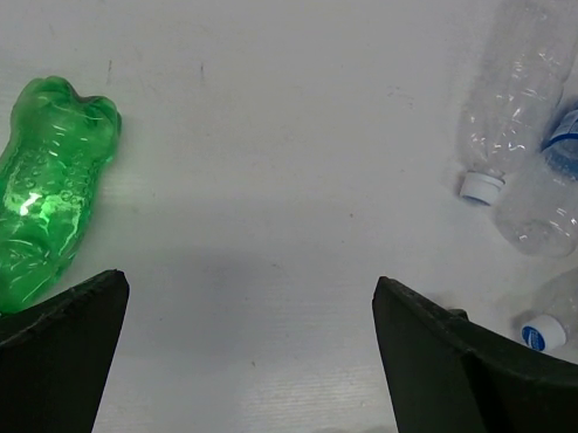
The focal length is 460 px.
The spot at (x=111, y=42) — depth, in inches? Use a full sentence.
The camera's distance to the spot at (x=111, y=42) comes out to 12.1 in.
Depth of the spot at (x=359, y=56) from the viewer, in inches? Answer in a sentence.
Along the camera's viewing axis, the spot at (x=359, y=56) is 15.0 in out.
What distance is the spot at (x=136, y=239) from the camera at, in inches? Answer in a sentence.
The spot at (x=136, y=239) lies at roughly 12.3 in from the camera.
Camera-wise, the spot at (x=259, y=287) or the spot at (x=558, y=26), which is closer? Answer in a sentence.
From the camera's viewpoint, the closer of the spot at (x=259, y=287) and the spot at (x=558, y=26) is the spot at (x=259, y=287).
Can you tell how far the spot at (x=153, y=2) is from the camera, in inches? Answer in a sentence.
From the lens, the spot at (x=153, y=2) is about 12.5 in away.
